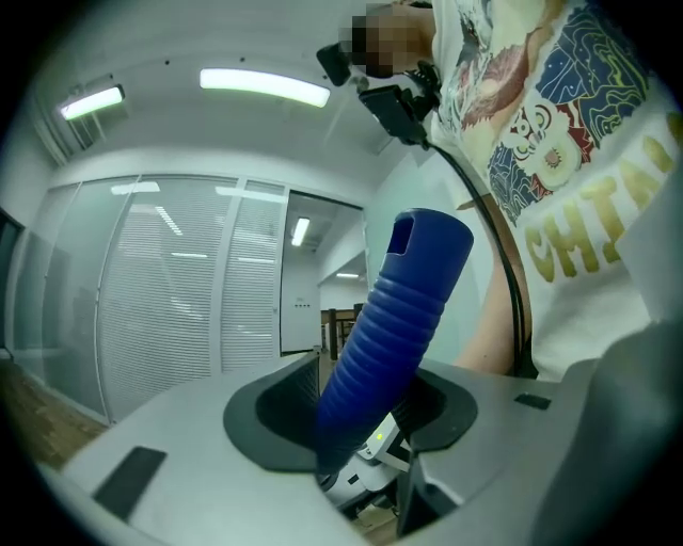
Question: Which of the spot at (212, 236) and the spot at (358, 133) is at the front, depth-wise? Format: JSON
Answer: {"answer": "spot at (212, 236)"}

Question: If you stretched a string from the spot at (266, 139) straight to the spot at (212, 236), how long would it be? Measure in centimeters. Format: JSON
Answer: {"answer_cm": 135}

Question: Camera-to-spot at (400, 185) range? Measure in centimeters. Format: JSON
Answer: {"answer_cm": 129}

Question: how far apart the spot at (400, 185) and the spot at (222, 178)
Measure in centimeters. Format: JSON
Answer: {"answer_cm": 170}

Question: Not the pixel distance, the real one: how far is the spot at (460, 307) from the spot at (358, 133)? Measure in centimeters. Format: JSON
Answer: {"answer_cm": 291}

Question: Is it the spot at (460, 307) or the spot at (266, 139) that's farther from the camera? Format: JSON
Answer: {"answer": "spot at (266, 139)"}

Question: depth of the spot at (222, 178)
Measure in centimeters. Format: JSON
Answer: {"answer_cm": 120}

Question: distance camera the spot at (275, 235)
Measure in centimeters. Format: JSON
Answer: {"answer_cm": 135}

